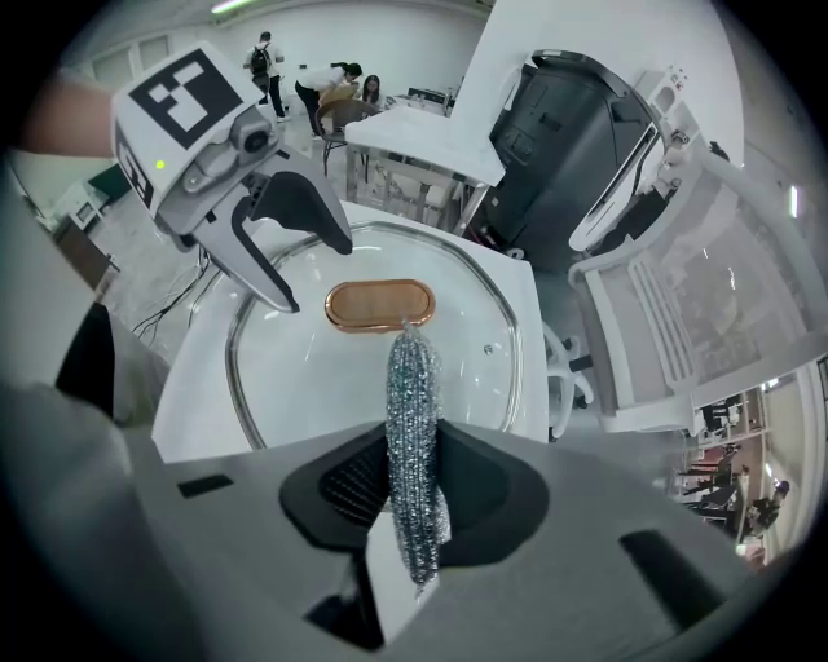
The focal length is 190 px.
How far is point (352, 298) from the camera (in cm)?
12.7
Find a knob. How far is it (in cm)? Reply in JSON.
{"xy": [379, 304], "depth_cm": 12.9}
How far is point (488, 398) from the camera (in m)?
0.191
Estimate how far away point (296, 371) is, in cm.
16.5
